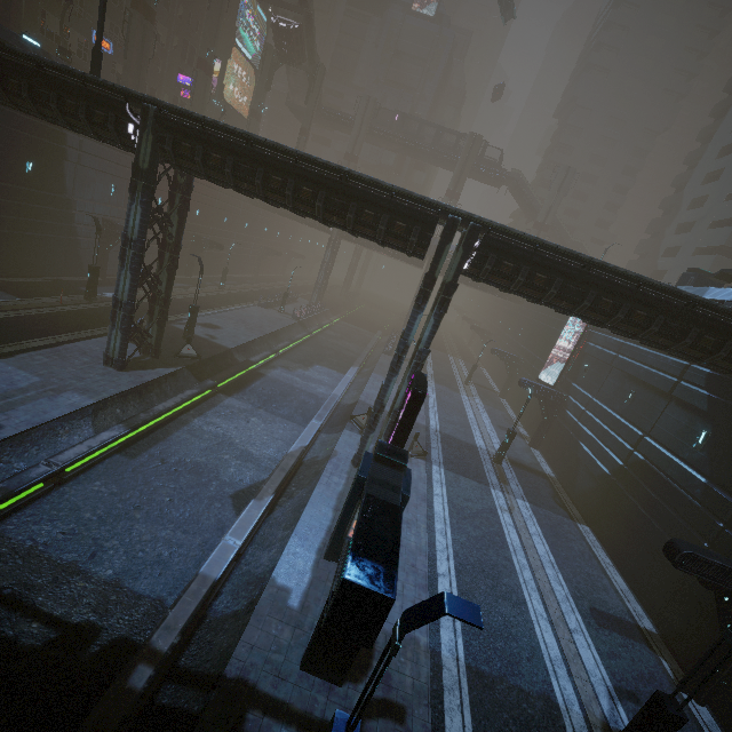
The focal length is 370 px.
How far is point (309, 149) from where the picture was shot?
72.4 meters

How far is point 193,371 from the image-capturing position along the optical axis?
873 inches

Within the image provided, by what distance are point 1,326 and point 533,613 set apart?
2727 centimetres

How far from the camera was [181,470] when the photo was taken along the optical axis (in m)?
15.1

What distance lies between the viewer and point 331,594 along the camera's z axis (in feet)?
27.1

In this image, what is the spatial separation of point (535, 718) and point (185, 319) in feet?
97.7

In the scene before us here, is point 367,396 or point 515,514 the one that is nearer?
point 515,514

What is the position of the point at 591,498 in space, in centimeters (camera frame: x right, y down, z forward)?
(1311, 766, 2123)

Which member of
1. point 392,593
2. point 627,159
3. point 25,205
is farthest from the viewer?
point 627,159

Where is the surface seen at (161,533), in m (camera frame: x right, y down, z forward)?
(-6.79, 5.57, 12.17)

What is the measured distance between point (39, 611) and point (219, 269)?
46282 millimetres

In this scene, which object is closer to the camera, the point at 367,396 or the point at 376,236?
the point at 376,236

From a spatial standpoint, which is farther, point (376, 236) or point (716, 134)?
point (716, 134)

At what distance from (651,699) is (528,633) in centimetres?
378

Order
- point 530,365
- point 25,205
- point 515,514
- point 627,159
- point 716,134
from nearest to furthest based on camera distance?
1. point 515,514
2. point 25,205
3. point 530,365
4. point 716,134
5. point 627,159

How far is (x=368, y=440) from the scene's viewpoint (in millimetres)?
17344

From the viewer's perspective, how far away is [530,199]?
182 ft

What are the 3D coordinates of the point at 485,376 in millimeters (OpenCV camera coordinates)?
(15869, 1443, 48594)

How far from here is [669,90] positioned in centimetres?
6025

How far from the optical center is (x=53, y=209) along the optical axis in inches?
1004

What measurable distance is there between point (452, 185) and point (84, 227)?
46.5m

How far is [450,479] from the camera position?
19.9 m

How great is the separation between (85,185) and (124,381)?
19.4m
